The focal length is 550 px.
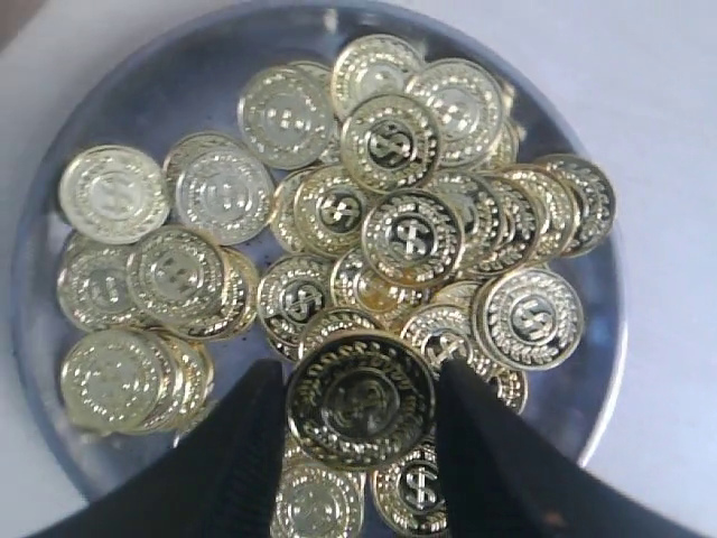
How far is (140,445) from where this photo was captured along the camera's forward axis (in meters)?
0.20

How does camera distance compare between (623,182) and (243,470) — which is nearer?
(243,470)

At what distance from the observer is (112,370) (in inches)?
7.51

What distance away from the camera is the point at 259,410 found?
3.63 inches

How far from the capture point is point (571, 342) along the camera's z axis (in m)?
0.19

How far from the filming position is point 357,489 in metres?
0.20

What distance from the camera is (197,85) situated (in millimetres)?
190

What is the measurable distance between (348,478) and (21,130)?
171 mm

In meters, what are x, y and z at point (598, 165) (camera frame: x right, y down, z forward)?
(0.086, -0.029, 0.197)

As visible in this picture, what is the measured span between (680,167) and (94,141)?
0.668ft

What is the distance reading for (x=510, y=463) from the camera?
78 millimetres

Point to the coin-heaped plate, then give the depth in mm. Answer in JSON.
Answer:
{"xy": [147, 101], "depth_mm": 190}

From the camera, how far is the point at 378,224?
190 millimetres

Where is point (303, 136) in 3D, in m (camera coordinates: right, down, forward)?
(-0.018, -0.039, 0.190)

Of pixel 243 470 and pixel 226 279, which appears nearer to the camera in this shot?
pixel 243 470

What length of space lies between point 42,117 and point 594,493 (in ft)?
0.69

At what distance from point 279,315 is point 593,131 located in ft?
0.42
